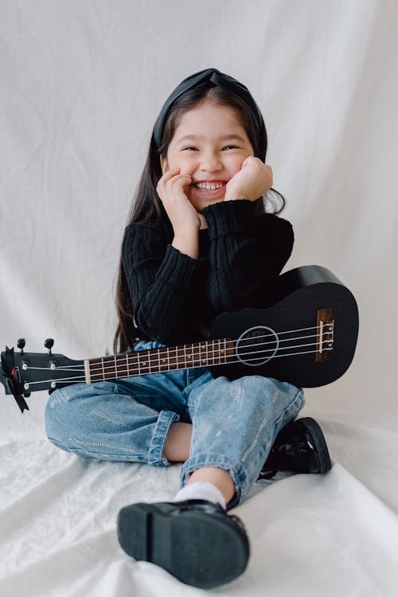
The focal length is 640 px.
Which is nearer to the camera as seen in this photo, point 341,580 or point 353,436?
point 341,580

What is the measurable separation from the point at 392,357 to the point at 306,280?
521 millimetres

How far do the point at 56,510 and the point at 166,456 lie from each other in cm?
23

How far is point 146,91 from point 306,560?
1198mm

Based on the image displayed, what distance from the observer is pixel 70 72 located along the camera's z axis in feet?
5.31

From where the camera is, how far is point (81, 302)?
1697mm

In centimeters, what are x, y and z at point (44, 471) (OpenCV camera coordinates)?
(-29, 33, 121)

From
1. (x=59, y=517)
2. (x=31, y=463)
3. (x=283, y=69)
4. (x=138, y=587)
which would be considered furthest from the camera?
(x=283, y=69)

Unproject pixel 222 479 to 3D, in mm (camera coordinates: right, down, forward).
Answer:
(35, 270, 959)

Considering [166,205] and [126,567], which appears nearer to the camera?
[126,567]

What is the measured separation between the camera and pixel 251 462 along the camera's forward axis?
3.29ft

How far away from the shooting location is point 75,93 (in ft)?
5.34

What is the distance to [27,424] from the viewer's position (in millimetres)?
1454

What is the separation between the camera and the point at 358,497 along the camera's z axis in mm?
1052

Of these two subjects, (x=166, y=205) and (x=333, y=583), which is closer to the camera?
(x=333, y=583)

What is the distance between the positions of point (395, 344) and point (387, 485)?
0.65 m

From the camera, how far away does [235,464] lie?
3.19 feet

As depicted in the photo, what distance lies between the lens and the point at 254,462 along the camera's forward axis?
1.01 metres

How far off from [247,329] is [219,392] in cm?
15

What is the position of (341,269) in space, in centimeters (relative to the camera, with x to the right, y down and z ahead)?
(38, -8, 173)

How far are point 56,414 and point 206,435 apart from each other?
33 cm

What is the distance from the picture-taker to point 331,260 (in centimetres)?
173

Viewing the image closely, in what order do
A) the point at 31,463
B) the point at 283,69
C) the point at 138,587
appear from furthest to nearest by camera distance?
the point at 283,69
the point at 31,463
the point at 138,587
